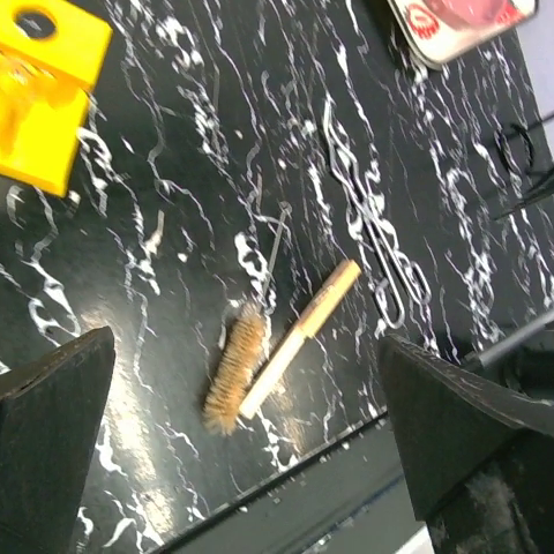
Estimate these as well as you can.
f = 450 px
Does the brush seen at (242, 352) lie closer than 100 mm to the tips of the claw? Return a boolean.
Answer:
false
